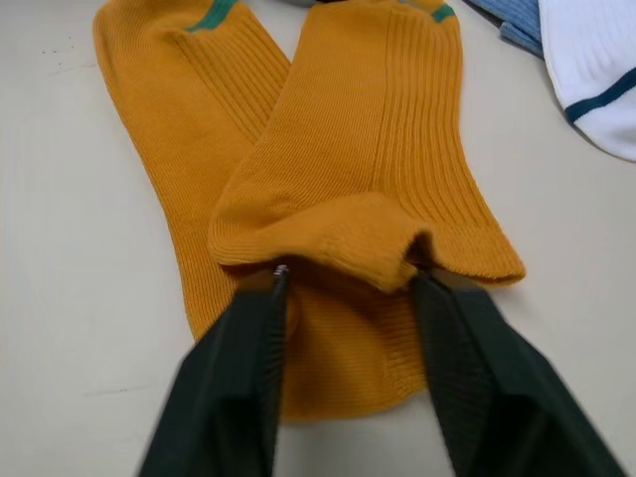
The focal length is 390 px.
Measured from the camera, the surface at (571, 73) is 182 millimeters away.
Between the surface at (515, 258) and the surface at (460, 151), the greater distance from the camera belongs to the surface at (460, 151).
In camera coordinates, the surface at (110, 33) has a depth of 175 millimeters.
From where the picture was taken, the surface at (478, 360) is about 62 millimeters away.
